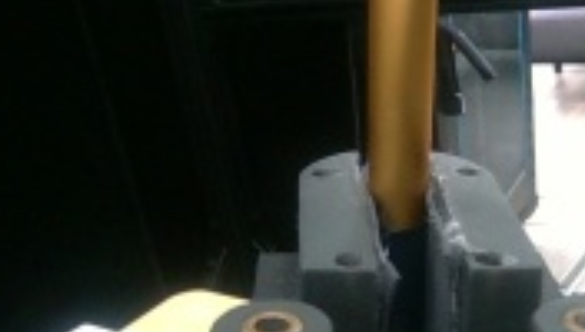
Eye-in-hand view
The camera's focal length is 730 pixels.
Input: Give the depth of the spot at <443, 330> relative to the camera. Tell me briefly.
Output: About 0.3 feet.
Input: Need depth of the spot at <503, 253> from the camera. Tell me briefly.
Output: Looks like 0.3 feet.
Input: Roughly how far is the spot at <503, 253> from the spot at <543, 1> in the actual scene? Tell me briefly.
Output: It's about 3.5 feet.
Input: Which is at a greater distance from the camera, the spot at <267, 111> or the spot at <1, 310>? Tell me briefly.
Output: The spot at <267, 111> is farther.
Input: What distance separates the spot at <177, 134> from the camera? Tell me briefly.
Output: The spot at <177, 134> sits about 4.7 feet away.
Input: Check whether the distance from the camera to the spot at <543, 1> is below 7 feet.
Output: yes
